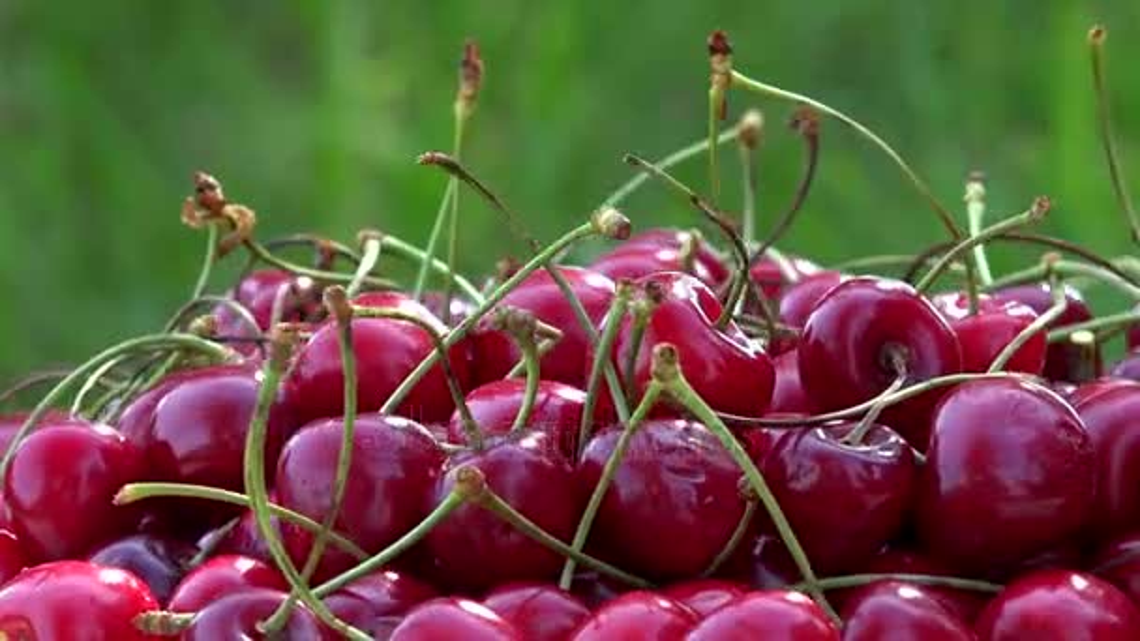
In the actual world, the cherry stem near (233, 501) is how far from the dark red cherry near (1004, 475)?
I'd say 9.8 cm.
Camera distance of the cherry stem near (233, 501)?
Approximately 47.9 cm.
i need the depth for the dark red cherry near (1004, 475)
47.0 cm or so.
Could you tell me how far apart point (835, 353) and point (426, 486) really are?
The distance is about 5.8 cm.
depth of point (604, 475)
46.1 cm from the camera.
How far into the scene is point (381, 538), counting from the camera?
I'd estimate 47.3 cm.
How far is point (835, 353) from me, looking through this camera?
49.2 cm.
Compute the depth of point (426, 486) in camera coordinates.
Estimated at 47.5 cm.
